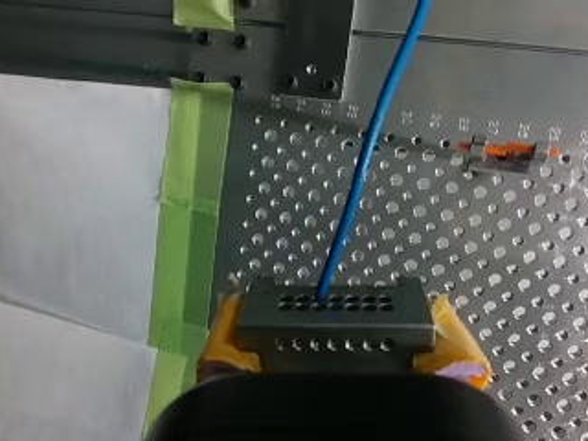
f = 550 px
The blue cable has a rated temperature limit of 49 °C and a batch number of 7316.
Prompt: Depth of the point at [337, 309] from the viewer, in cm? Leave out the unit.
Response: 12.0

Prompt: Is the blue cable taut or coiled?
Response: Taut

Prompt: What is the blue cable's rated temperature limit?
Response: The blue cable's rated temperature limit is 49 °C.

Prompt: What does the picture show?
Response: A gripper with a blue cable at its end is above a perforated metal surface, with green tape and white sheets to the left.

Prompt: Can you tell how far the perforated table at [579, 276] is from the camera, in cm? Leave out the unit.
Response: 37.1

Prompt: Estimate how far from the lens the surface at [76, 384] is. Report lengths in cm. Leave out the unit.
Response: 49.2

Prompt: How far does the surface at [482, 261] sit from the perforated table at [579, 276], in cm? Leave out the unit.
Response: 6.5

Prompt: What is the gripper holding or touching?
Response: The gripper has a dark block with rows of holes between its orange-yellow fingers, with a blue cable at it.

